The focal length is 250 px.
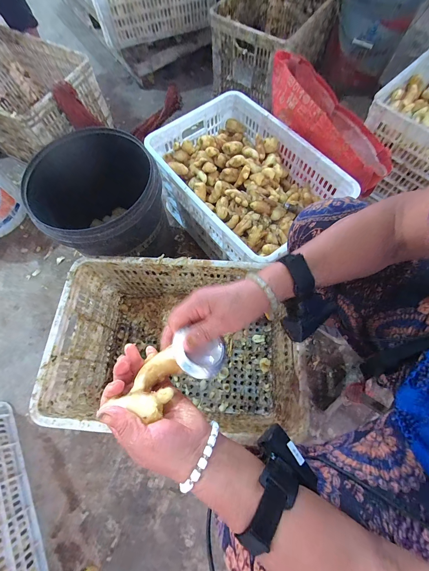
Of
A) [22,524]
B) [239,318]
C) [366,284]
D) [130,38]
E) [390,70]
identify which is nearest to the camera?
[239,318]

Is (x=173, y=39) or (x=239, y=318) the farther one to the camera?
(x=173, y=39)

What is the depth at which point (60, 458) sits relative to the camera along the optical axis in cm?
69.2

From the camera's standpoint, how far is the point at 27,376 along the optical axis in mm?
771

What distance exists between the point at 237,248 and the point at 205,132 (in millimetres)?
468

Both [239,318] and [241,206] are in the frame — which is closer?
[239,318]

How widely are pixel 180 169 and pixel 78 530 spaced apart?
3.305ft

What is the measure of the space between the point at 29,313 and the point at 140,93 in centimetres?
108.3

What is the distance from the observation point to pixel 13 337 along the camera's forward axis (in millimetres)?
811

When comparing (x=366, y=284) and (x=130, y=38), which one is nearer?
(x=366, y=284)

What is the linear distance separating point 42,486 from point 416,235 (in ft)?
3.284

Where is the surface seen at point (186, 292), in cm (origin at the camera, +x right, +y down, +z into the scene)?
(-8.3, 2.0, 73.0)

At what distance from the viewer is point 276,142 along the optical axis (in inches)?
29.50

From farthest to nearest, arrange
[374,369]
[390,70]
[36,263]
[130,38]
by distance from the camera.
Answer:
[390,70] → [130,38] → [36,263] → [374,369]

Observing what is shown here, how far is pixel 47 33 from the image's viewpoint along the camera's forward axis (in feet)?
4.368

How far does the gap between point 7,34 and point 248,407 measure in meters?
1.524

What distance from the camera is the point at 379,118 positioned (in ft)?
2.468

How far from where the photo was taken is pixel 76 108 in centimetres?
82.9

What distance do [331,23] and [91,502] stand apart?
1.859m

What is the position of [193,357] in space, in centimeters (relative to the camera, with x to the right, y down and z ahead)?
(-2.3, 7.9, 27.3)

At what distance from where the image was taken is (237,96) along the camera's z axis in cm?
75.1

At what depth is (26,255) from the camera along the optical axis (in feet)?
2.985

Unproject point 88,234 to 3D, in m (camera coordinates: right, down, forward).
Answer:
(-0.269, -0.108, 0.533)
